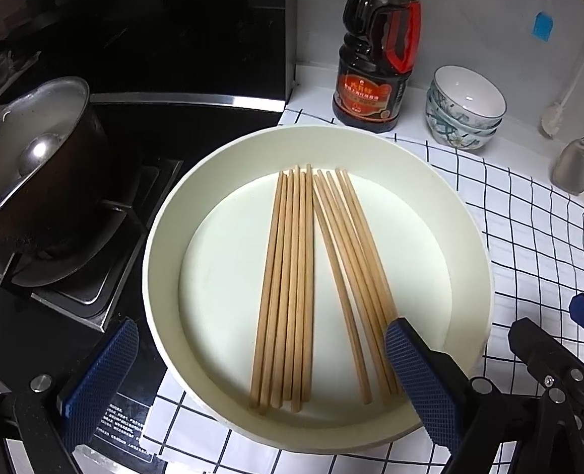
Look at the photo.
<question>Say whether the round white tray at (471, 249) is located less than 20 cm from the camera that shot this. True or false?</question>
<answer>False.</answer>
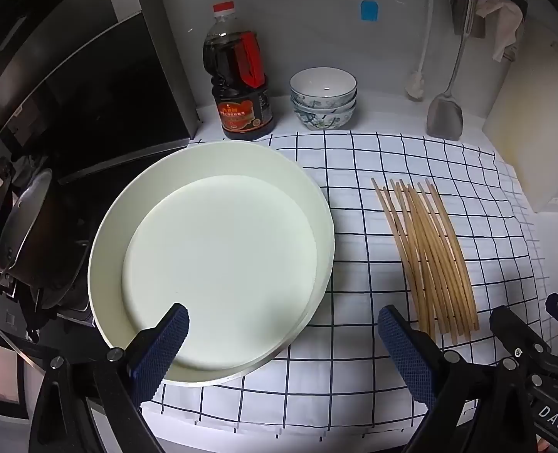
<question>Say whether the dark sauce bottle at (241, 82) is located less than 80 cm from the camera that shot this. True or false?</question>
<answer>True.</answer>
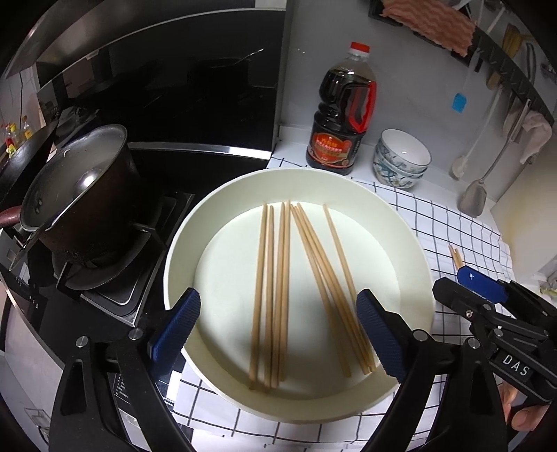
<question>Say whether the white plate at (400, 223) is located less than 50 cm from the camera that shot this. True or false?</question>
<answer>True.</answer>
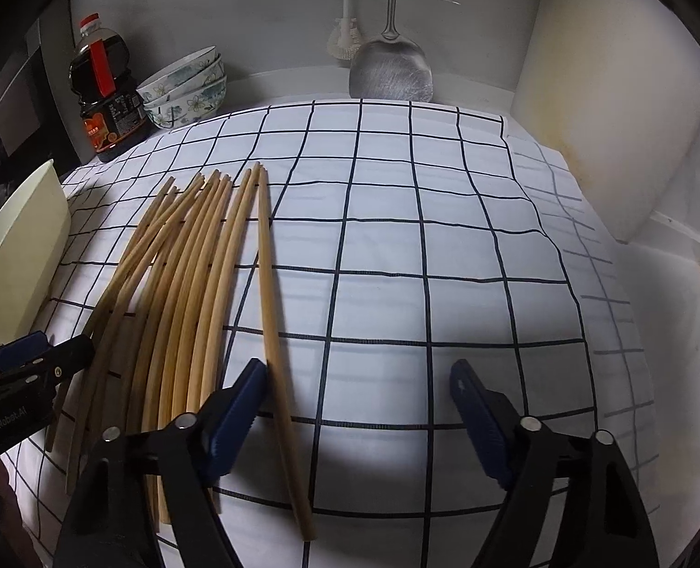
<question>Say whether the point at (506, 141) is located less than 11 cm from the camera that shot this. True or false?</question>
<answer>False.</answer>
